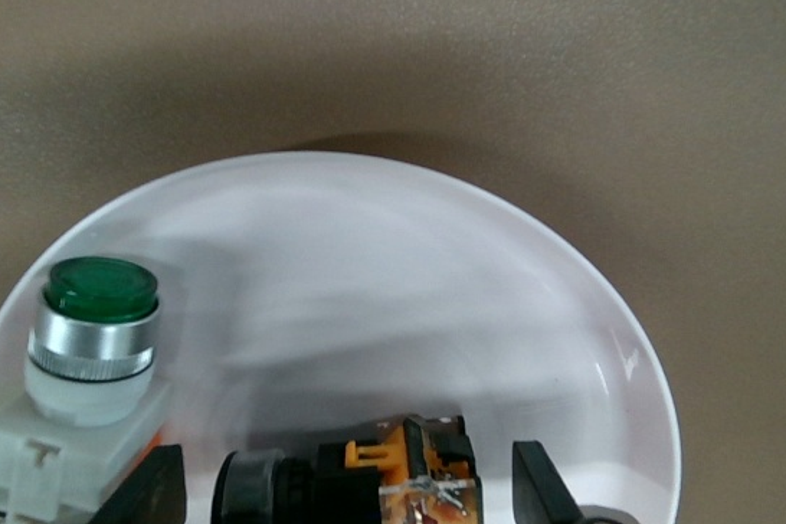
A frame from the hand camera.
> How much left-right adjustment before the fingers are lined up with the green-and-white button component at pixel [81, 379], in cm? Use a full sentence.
For the fingers to line up with the green-and-white button component at pixel [81, 379], the hand should shift 6 cm to the left.
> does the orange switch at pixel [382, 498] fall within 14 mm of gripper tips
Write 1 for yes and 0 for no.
0
